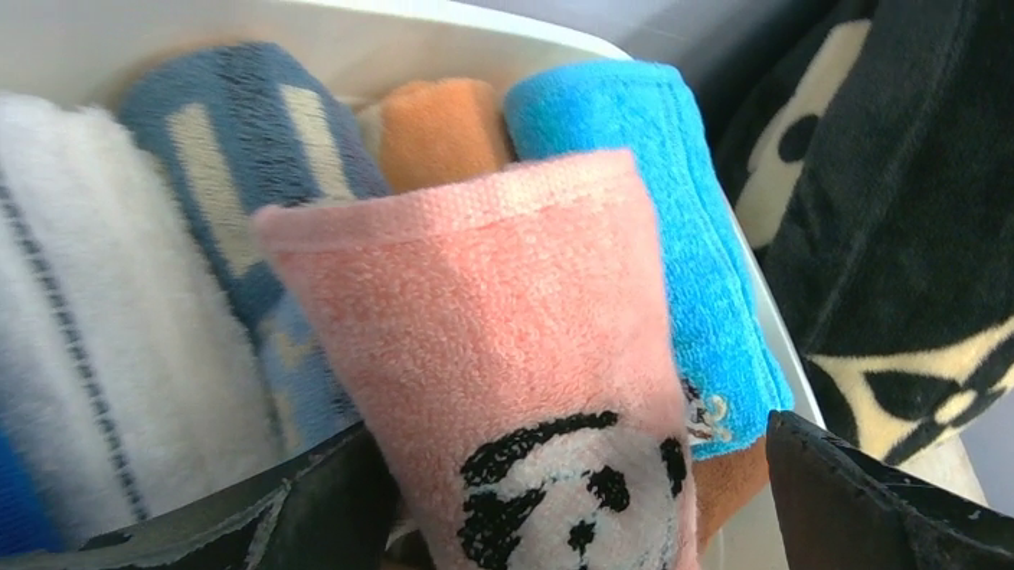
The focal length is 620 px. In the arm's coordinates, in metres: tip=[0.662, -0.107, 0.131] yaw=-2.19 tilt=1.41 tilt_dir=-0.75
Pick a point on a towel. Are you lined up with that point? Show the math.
Towel: pixel (477, 287)
Going straight down, the gripper lands at: (583, 426)
Error right in the picture: about -0.049 m
Error up in the picture: about 0.002 m
Picture right, in the arm's axes = (cos(yaw), sin(yaw)) = (cos(-2.19), sin(-2.19)) = (-0.580, -0.814)
Picture up, in the arm's axes = (-sin(yaw), cos(yaw)) = (0.814, -0.580)
Move = error right * picture right + error up * picture up = -0.049 * (-0.580, -0.814) + 0.002 * (0.814, -0.580) = (0.030, 0.039) m
Target = tip + move = (0.662, -0.107) + (0.030, 0.039) = (0.692, -0.068) m
Distance to move = sqrt(0.030^2 + 0.039^2) = 0.049 m
Lined up (within 0.02 m)? 0.049 >= 0.02, so no
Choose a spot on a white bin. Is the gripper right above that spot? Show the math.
White bin: pixel (62, 51)
Going straight down, the gripper lands at: (583, 426)
Error right in the picture: about -0.118 m
Error up in the picture: about 0.053 m
Picture right, in the arm's axes = (cos(yaw), sin(yaw)) = (cos(-2.19), sin(-2.19)) = (-0.580, -0.814)
Picture up, in the arm's axes = (-sin(yaw), cos(yaw)) = (0.814, -0.580)
Move = error right * picture right + error up * picture up = -0.118 * (-0.580, -0.814) + 0.053 * (0.814, -0.580) = (0.112, 0.065) m
Target = tip + move = (0.662, -0.107) + (0.112, 0.065) = (0.774, -0.042) m
Distance to move = sqrt(0.112^2 + 0.065^2) = 0.129 m
Lined up (within 0.02 m)? 0.129 >= 0.02, so no
